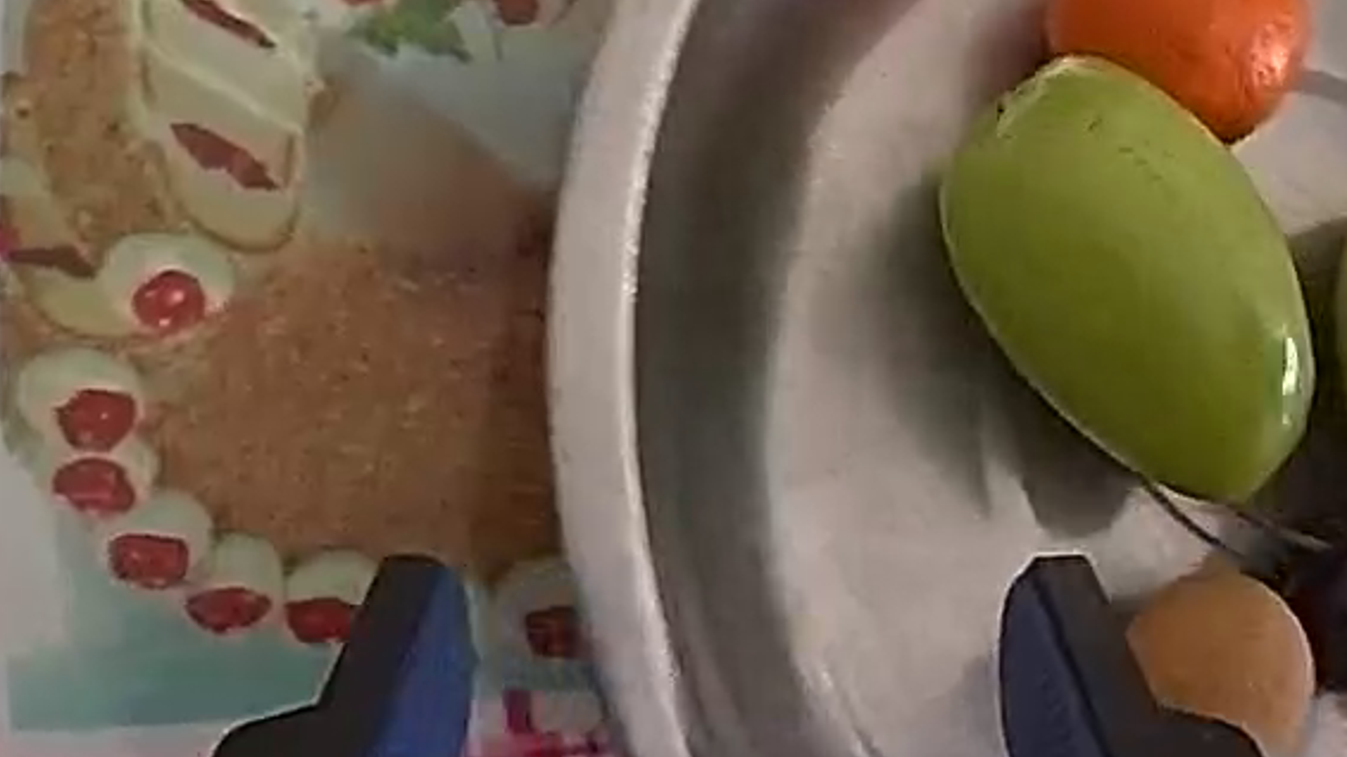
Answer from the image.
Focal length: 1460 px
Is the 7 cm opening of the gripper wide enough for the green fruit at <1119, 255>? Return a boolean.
True
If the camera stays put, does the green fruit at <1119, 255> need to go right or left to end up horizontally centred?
Left
